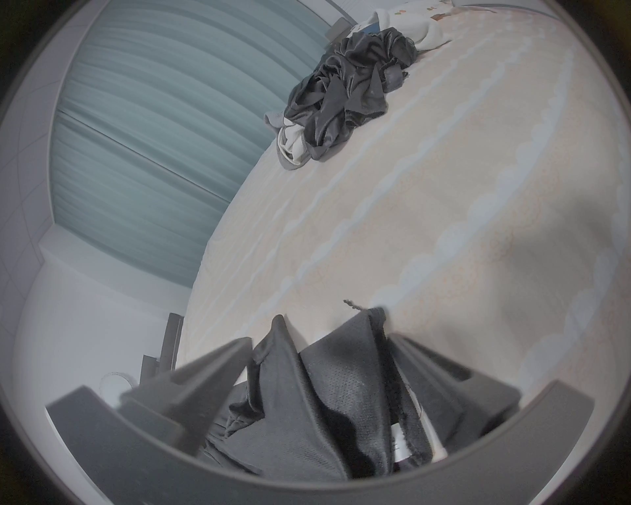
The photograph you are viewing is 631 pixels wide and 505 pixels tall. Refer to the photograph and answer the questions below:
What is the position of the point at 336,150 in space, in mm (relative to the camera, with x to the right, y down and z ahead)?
(32, -153, 232)

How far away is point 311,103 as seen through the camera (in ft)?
0.697

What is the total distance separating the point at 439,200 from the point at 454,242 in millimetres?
33

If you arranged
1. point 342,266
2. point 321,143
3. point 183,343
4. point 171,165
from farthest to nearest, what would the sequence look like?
point 171,165
point 183,343
point 321,143
point 342,266

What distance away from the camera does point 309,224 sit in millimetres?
205

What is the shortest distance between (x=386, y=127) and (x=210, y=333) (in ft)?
1.701

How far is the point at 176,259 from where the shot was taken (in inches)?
67.78

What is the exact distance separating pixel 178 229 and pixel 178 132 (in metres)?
0.965

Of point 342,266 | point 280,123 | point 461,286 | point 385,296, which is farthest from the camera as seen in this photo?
point 280,123

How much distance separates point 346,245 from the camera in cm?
14.6

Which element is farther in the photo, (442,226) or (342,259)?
(342,259)

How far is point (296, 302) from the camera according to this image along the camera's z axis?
0.539 feet

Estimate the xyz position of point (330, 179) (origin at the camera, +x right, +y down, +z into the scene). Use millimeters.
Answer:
(19, -95, 211)

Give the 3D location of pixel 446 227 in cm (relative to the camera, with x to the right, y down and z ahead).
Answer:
(8.1, -1.5, 8.8)

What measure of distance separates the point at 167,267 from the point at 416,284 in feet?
8.424

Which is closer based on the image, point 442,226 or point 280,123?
point 442,226

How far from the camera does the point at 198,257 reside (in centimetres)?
180.0

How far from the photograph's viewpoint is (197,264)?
6.099ft

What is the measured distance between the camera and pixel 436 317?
0.249 ft

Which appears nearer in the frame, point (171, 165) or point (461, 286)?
point (461, 286)

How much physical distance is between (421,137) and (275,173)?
15.58 inches

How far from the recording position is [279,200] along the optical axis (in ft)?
1.043

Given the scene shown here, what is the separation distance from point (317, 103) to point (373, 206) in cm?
21.7
